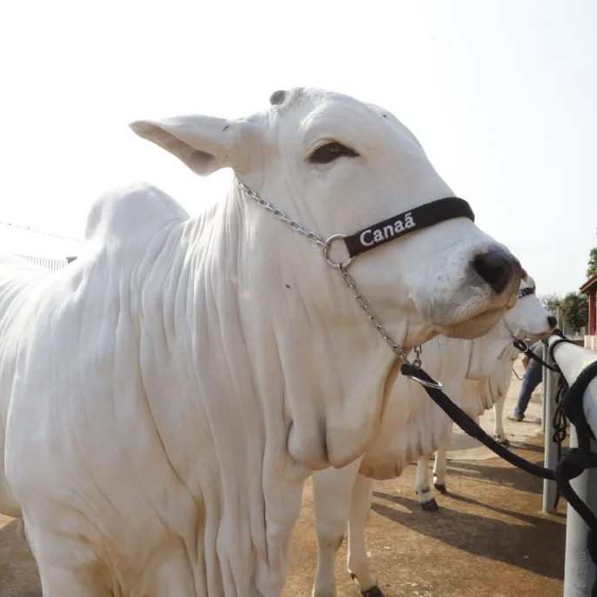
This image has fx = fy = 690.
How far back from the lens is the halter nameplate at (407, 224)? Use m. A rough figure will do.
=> Its depth is about 1.17 meters.
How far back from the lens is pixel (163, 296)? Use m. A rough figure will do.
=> Its depth is about 1.52 meters.
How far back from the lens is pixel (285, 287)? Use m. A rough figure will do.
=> Its depth is about 1.32 meters.
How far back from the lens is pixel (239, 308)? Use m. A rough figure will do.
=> Its depth is about 1.40 meters.
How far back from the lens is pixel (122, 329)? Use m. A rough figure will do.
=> Its depth is about 1.52 meters.
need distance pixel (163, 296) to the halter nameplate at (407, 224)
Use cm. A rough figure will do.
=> Approximately 58 centimeters.
